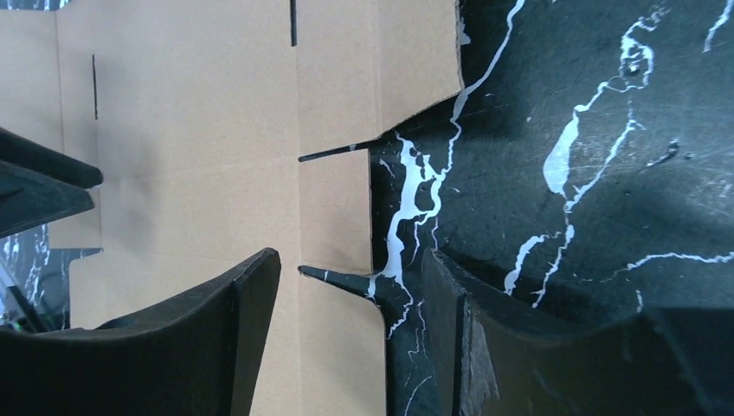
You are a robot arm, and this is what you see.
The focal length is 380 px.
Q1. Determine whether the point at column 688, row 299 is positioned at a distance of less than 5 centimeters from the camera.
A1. No

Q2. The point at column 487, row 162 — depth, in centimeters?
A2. About 14.6 centimeters.

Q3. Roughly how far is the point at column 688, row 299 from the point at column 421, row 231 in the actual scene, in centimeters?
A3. Just about 9.1 centimeters.

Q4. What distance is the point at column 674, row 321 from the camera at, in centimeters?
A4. 3.3 centimeters, roughly.

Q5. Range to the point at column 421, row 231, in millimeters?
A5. 163 millimeters.

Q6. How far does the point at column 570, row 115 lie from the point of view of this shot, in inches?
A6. Roughly 5.1 inches.

